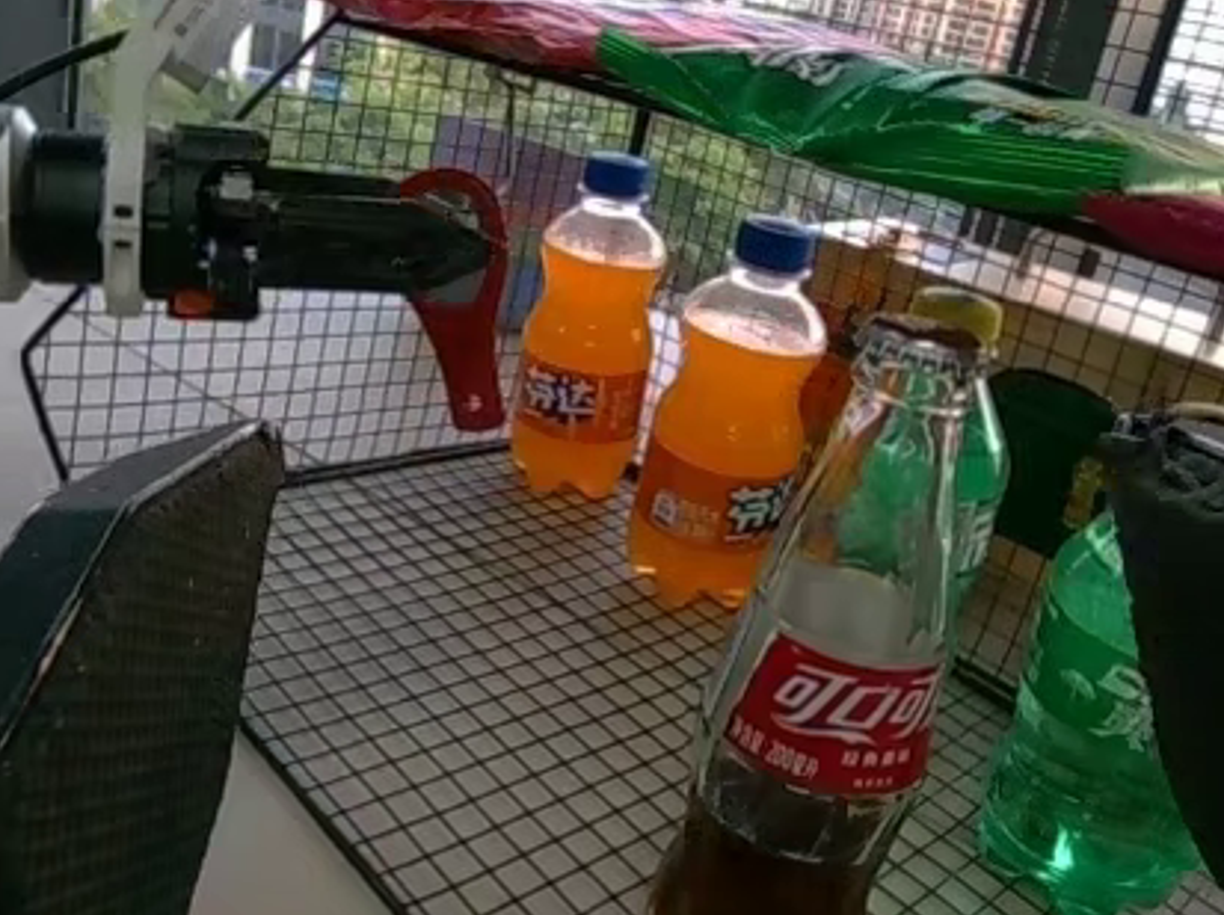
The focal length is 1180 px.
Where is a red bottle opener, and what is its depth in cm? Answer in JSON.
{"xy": [454, 312], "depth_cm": 39.4}
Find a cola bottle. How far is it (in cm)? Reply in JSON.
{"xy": [822, 691], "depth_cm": 26.3}
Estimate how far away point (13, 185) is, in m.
0.35
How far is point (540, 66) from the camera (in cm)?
35.2
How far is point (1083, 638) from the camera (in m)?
0.32
